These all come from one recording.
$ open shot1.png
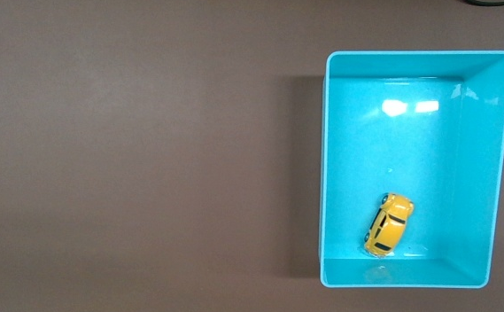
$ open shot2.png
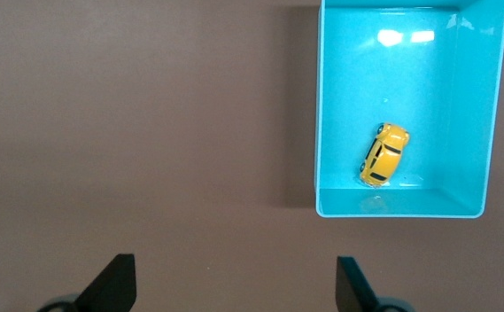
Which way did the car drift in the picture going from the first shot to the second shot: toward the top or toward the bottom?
toward the top
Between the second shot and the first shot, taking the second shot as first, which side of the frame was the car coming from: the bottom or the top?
the top
